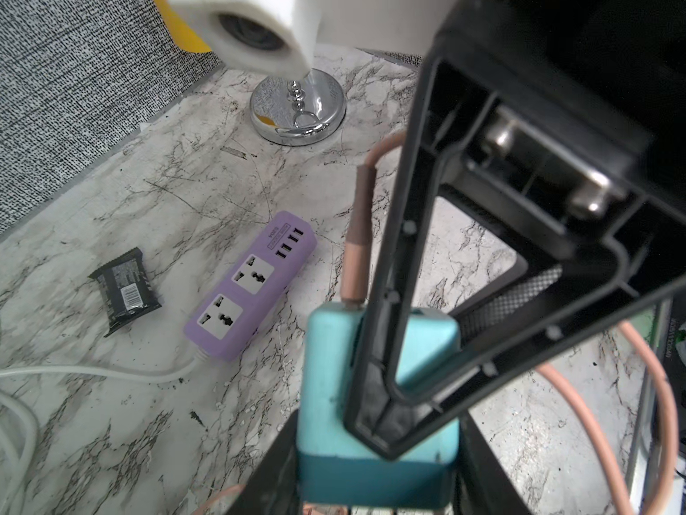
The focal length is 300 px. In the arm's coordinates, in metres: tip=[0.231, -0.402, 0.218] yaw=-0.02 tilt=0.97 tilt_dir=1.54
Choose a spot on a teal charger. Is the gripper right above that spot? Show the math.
Teal charger: at (343, 475)
Where the gripper would land: (370, 421)
Error right in the image ≈ -0.007 m
Error up in the image ≈ -0.011 m
Image right, in the arm's axes = (cos(yaw), sin(yaw)) = (cos(-0.02), sin(-0.02)) = (1.000, -0.020)
Image up, in the arm's axes = (-sin(yaw), cos(yaw)) = (0.020, 1.000)
Move = error right * image right + error up * image up = -0.007 * (1.000, -0.020) + (-0.011) * (0.020, 1.000) = (-0.007, -0.011) m
New position = tip + move = (0.231, -0.402) + (-0.007, -0.011) = (0.224, -0.413) m
Distance to move = sqrt((-0.007)^2 + (-0.011)^2) = 0.013 m
Lined up (within 0.02 m)? 0.013 < 0.02, so yes
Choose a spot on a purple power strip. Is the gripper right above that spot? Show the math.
Purple power strip: at (222, 326)
Where the gripper would land: (370, 421)
Error right in the image ≈ -0.139 m
Error up in the image ≈ 0.077 m
Image right, in the arm's axes = (cos(yaw), sin(yaw)) = (cos(-0.02), sin(-0.02)) = (1.000, -0.020)
Image up, in the arm's axes = (-sin(yaw), cos(yaw)) = (0.020, 1.000)
Move = error right * image right + error up * image up = -0.139 * (1.000, -0.020) + 0.077 * (0.020, 1.000) = (-0.137, 0.080) m
New position = tip + move = (0.231, -0.402) + (-0.137, 0.080) = (0.094, -0.322) m
Distance to move = sqrt((-0.137)^2 + 0.080^2) = 0.159 m
Lined up (within 0.02 m)? 0.159 >= 0.02, so no
